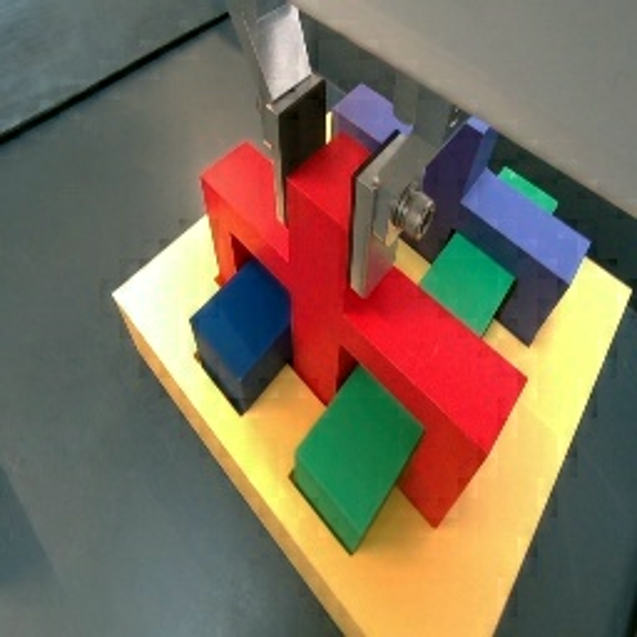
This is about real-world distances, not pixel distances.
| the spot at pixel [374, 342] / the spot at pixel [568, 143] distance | 9 cm. |
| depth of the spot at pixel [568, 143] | 6 cm. |
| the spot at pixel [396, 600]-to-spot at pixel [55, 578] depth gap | 4 cm. |
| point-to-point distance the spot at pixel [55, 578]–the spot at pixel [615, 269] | 42 cm. |
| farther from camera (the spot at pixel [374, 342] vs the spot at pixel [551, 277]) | The spot at pixel [551, 277]. |
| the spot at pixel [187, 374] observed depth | 21 cm. |
